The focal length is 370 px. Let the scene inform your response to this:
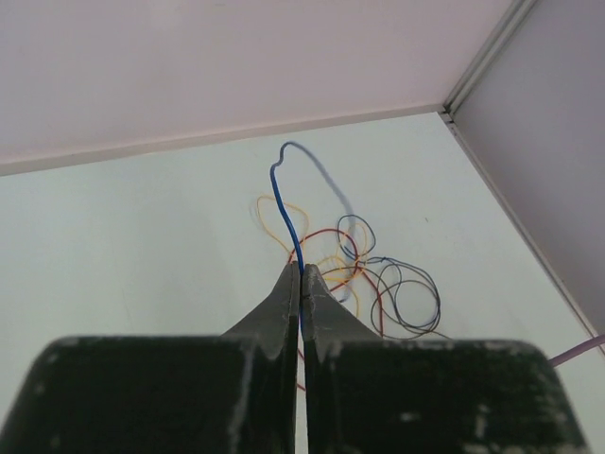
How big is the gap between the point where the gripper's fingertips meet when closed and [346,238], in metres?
0.461

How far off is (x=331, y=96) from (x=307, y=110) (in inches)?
1.98

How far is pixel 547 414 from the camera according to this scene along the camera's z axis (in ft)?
0.099

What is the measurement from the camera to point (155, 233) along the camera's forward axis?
54.1 cm

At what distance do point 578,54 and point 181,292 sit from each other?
2.402 ft

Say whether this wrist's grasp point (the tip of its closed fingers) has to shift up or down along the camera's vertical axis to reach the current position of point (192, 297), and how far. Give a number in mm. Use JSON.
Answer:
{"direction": "down", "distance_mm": 75}

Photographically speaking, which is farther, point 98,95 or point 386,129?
point 386,129

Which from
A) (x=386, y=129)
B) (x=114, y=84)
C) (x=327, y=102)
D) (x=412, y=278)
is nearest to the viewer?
(x=114, y=84)

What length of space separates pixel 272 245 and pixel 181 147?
0.238 meters

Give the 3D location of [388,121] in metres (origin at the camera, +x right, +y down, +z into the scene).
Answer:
(0.173, -0.226, 0.767)

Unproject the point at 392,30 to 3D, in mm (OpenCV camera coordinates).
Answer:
(144, -330, 608)

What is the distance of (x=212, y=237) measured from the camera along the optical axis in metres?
0.555

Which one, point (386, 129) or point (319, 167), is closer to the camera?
point (319, 167)

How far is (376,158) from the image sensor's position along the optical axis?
0.708 m

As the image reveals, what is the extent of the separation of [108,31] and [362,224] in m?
0.447

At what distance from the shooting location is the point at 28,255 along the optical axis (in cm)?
48.8

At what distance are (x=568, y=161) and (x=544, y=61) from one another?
0.185 m

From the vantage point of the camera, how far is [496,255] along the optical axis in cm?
65.5

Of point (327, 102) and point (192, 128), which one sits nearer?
point (192, 128)

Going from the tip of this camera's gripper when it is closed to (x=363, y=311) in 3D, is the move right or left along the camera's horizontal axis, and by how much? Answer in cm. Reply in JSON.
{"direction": "right", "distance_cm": 8.8}

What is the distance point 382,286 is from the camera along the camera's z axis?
575 mm

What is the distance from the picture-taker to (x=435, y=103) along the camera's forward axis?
2.762 feet

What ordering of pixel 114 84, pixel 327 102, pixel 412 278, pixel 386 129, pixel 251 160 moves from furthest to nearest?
pixel 386 129
pixel 327 102
pixel 251 160
pixel 412 278
pixel 114 84

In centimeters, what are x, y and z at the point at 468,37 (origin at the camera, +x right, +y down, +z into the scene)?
(30.8, -36.4, 69.2)

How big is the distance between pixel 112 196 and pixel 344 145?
0.413 meters

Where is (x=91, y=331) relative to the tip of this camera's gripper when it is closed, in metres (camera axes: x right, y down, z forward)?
(-0.268, 0.110, 0.310)

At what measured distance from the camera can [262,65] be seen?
57.2cm
